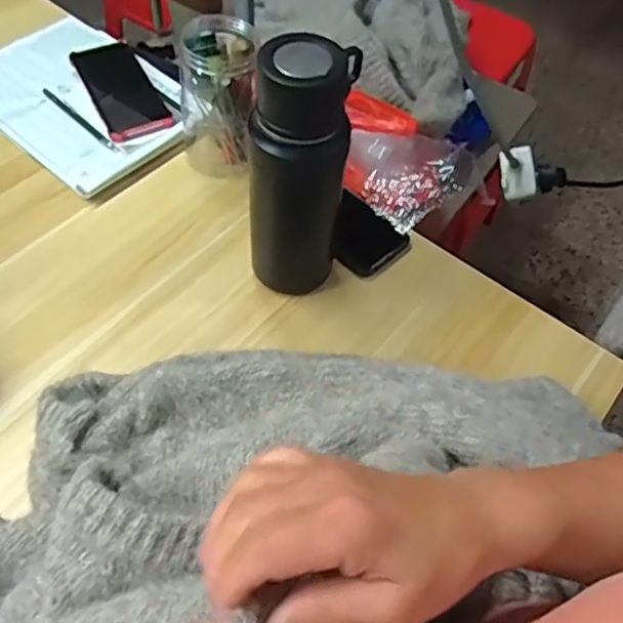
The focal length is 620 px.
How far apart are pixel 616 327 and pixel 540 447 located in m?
0.266

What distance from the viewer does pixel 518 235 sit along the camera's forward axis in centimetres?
156.6

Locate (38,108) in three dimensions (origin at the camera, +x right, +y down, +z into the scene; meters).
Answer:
(-0.330, -0.246, 0.747)

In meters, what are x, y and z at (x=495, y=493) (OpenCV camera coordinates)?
(0.082, 0.081, 0.275)

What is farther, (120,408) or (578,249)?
(578,249)

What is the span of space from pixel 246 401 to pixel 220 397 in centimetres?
2.1

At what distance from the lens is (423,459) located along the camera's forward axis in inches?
16.06

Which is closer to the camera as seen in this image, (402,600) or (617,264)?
(402,600)

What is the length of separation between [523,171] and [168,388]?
0.459m

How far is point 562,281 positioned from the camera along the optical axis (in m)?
1.504

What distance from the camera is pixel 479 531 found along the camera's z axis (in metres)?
0.257

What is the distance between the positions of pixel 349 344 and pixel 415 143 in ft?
0.930

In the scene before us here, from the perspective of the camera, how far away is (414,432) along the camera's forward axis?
450 mm

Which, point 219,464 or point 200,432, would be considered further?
point 200,432

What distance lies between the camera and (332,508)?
23.5cm

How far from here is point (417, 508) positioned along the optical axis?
0.252 meters

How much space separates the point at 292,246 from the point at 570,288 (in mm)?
1101

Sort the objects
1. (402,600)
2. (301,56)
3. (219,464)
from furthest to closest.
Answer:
(301,56), (219,464), (402,600)

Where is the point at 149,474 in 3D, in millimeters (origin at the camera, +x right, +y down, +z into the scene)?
(-109, 110, 416)

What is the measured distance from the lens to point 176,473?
0.409 meters

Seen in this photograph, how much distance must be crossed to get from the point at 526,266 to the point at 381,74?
0.790m

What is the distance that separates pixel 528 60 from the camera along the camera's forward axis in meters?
1.179

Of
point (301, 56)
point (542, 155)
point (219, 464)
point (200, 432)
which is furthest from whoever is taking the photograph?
point (542, 155)
